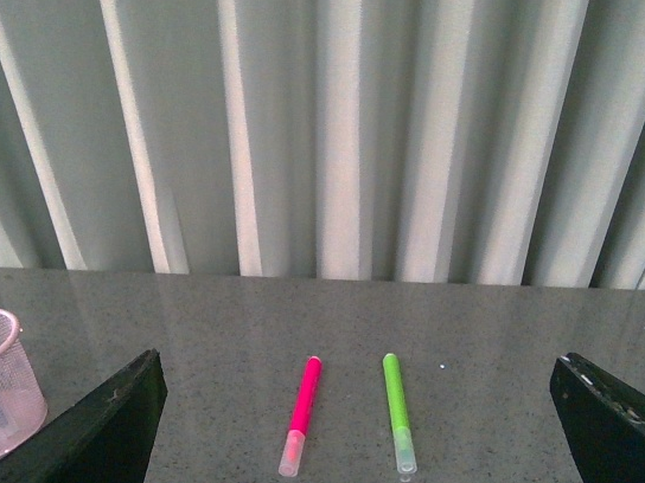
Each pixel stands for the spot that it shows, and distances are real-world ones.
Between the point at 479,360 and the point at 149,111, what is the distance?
46.7 centimetres

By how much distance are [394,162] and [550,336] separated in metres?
0.281

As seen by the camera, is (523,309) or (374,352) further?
(523,309)

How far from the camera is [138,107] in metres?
0.540

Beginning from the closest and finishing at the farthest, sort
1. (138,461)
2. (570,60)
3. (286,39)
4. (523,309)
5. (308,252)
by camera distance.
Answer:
(138,461)
(570,60)
(286,39)
(523,309)
(308,252)

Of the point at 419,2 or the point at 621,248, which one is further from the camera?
the point at 621,248

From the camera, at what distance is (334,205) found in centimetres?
60.6

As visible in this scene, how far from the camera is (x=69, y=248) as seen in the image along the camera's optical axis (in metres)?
0.654

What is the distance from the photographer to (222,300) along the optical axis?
609mm

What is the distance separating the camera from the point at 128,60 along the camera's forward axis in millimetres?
514

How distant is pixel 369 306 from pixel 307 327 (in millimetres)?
90

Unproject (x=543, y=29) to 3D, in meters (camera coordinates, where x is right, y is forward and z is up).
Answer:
(0.227, 0.495, 0.218)

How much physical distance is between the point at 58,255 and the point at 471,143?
608 mm

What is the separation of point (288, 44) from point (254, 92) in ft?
0.230

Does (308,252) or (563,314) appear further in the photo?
(308,252)

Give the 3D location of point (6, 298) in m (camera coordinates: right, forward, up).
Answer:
(-0.418, 0.607, -0.076)

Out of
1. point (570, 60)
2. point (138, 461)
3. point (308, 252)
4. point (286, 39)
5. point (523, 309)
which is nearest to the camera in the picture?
point (138, 461)

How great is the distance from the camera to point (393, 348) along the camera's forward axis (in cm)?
52.1

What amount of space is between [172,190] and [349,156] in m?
0.236

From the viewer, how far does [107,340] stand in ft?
1.748

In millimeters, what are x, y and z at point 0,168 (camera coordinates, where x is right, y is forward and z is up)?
(-430, 620, 98)

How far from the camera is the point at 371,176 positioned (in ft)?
1.932

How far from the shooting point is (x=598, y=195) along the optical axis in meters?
0.575
